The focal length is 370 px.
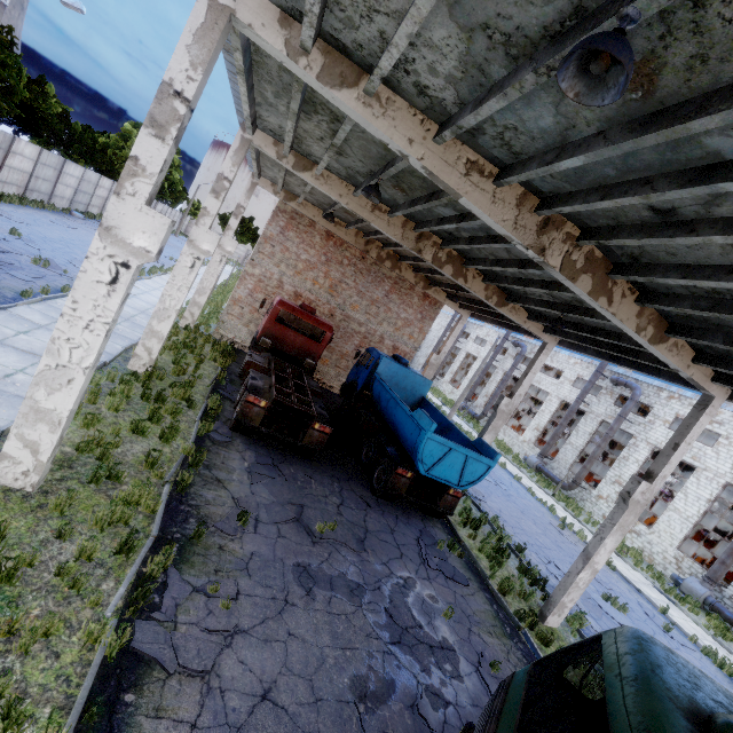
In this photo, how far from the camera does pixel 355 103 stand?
17.8 feet

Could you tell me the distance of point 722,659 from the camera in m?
14.1

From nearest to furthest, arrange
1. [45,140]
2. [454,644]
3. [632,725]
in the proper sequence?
1. [632,725]
2. [454,644]
3. [45,140]

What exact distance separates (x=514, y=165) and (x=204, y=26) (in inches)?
187

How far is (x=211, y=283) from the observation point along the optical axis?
689 inches

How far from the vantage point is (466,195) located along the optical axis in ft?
20.4

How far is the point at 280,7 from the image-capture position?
4906mm

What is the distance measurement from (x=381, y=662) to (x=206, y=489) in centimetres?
482

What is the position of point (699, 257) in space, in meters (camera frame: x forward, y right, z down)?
(5.80, 5.26, -1.73)

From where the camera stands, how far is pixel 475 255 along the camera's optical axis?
1215 centimetres

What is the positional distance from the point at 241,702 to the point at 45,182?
34.2m

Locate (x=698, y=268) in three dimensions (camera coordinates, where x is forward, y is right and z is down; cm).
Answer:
(593, 536, -158)

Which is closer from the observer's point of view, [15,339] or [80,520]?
[80,520]

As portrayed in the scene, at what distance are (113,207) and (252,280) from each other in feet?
45.7

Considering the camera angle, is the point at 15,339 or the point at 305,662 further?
the point at 15,339

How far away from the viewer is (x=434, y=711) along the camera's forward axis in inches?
237

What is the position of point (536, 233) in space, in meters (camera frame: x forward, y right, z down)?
(6.75, 3.13, -2.46)

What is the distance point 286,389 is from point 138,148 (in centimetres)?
777

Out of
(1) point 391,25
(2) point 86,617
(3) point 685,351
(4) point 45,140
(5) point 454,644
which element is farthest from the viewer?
(4) point 45,140

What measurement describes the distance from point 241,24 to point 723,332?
32.3 ft

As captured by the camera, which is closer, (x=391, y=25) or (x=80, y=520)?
(x=391, y=25)

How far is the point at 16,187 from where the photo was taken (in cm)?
2328

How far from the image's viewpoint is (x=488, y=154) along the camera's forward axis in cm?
601
